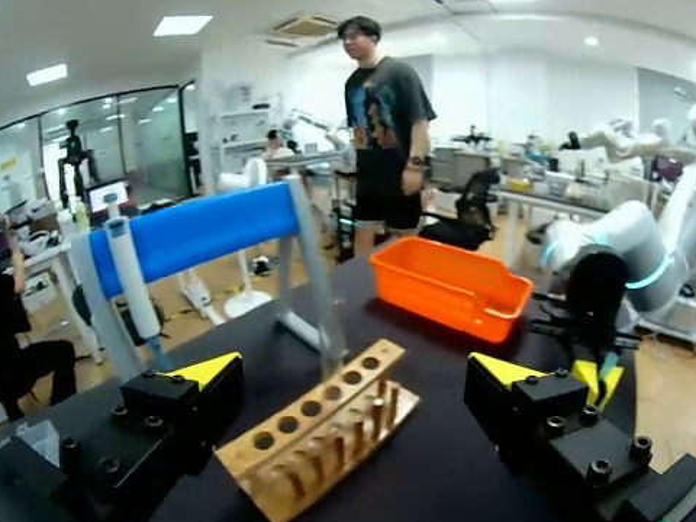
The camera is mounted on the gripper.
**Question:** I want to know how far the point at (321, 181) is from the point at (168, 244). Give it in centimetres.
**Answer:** 418.3

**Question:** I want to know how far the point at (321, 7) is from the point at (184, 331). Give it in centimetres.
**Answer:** 360.9

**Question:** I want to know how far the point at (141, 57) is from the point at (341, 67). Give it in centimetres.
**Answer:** 392.5

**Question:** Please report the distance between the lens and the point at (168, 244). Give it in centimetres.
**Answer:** 29.1

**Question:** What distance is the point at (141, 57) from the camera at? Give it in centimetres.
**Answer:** 303.0

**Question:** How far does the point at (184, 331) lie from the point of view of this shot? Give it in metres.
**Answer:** 1.736

